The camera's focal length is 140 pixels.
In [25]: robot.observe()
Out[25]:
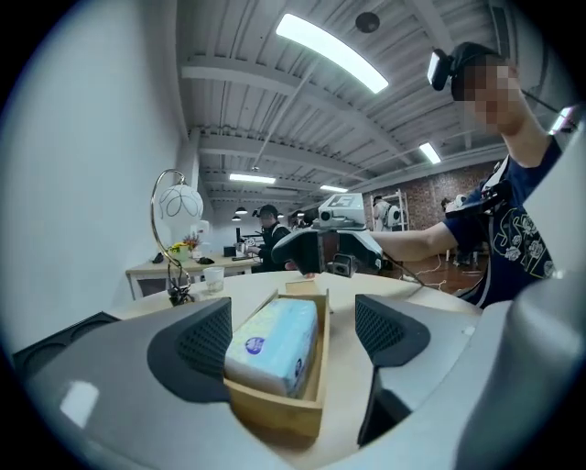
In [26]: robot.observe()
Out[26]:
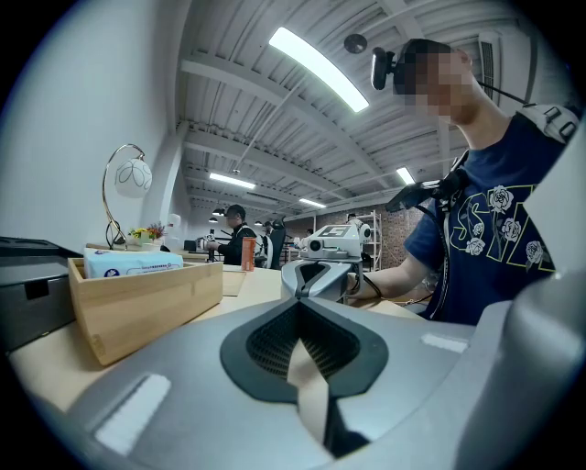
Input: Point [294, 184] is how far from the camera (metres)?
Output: 4.21 metres
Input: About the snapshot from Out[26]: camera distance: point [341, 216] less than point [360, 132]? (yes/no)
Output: No
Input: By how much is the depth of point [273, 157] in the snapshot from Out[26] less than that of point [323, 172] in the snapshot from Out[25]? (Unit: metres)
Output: 1.14 metres
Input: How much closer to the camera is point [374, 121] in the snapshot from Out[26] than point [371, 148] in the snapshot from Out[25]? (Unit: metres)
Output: 1.05 metres
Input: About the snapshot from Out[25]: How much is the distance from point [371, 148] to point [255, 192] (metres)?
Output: 3.74 metres
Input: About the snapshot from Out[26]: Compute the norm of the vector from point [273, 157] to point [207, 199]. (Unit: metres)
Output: 3.08 metres
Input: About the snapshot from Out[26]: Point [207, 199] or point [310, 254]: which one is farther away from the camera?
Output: Point [207, 199]
